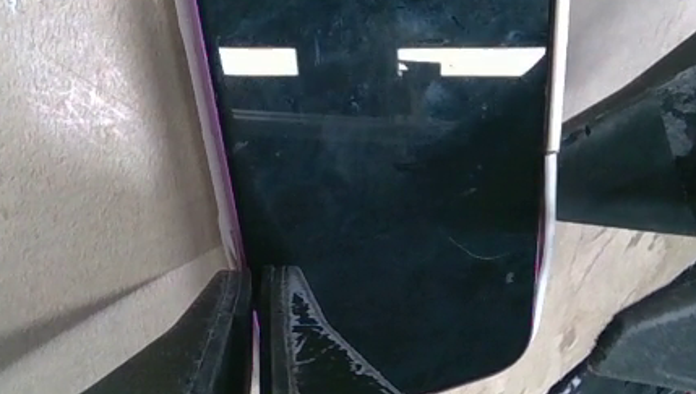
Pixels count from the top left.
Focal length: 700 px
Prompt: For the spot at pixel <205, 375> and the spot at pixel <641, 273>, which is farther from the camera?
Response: The spot at pixel <641, 273>

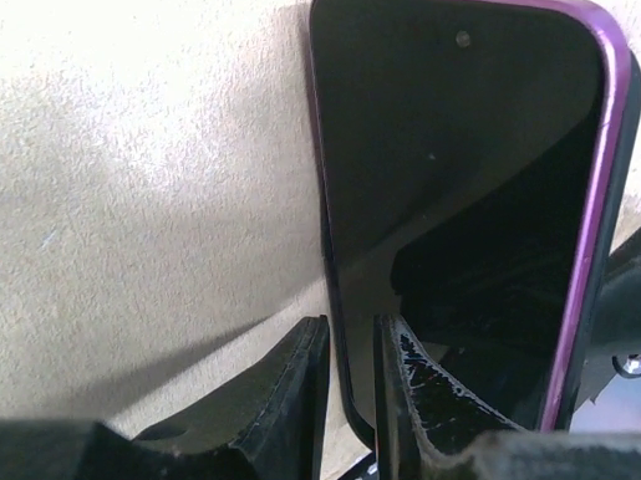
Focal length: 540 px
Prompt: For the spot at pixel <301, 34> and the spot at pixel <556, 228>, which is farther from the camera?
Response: The spot at pixel <301, 34>

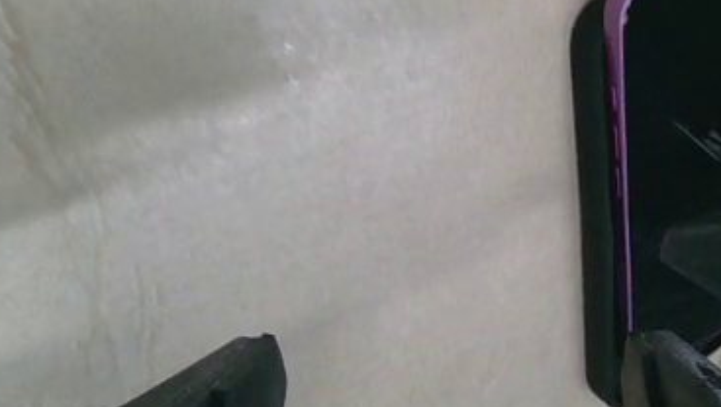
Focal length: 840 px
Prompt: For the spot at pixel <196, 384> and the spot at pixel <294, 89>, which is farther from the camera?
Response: The spot at pixel <294, 89>

